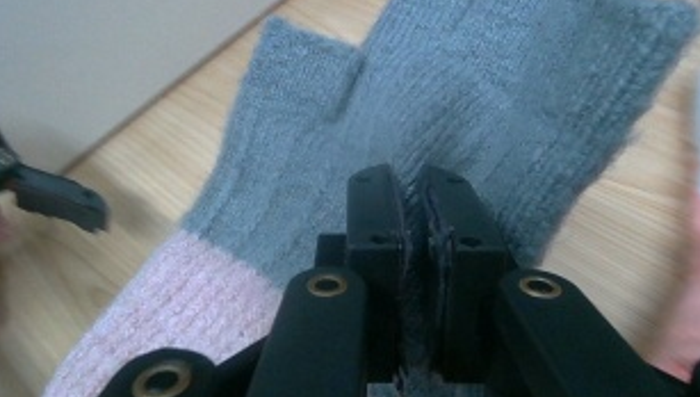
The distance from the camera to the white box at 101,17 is 26.2 cm.
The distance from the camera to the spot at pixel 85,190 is 22.1 cm.
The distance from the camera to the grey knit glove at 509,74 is 10.6 cm.
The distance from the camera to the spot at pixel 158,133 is 30.4 cm.
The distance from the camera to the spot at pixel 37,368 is 23.2 cm.
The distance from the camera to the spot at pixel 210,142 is 29.6 cm.
